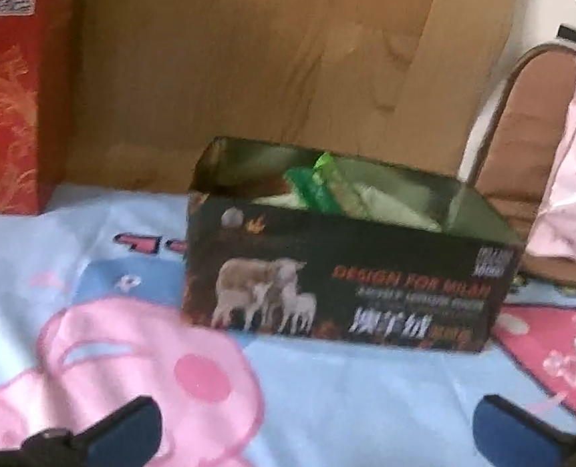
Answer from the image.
Q: What's the depth of the spot at [439, 403] in this frame? I need it in cm. A rough figure will do. Just the number.
A: 26
Q: What's the distance from my viewpoint to the spot at [389, 203]? I need it in cm. A rough figure will do. Just the number.
A: 34
Q: In this photo, does the spot at [152, 306] lie less than 10 cm from the point the shot was taken from? Write 1 for yes and 0 for no.
A: 0
Q: Which is the closer of the two, the spot at [568, 197] or the spot at [93, 360]?
A: spot at [93, 360]
Q: Estimate how far from the lens the spot at [341, 91] is. I need it in cm. A rough figure will do. Just the number.
A: 47
Q: Can you tell how far the spot at [218, 163] is from the camera? I need it in cm. A rough figure will do. Just the number.
A: 37
